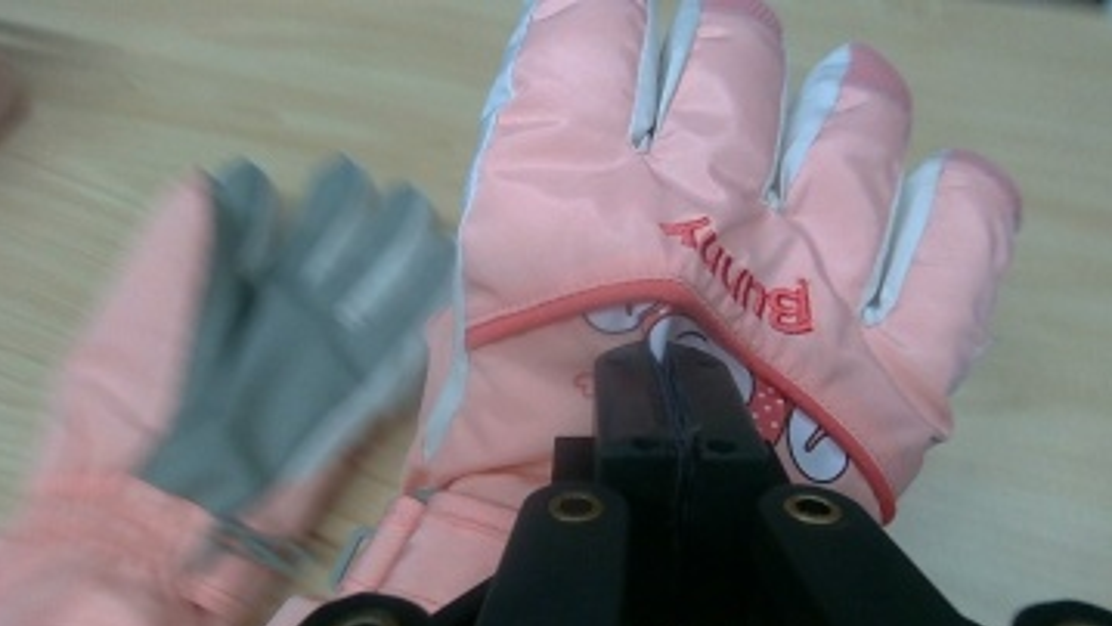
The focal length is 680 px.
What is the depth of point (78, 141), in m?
0.34
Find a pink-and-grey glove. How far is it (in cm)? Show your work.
Location: (249, 351)
Endpoints: (60, 384), (305, 535)
Apparent size = sqrt((305 - 60)^2 + (535 - 384)^2) = 288 px
True size ≈ 9.1 cm
Depth = focal length * true size / apparent size = 680 * 9.1 / 288 = 21.5 cm
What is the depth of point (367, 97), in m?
0.34
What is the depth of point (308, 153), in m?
0.32
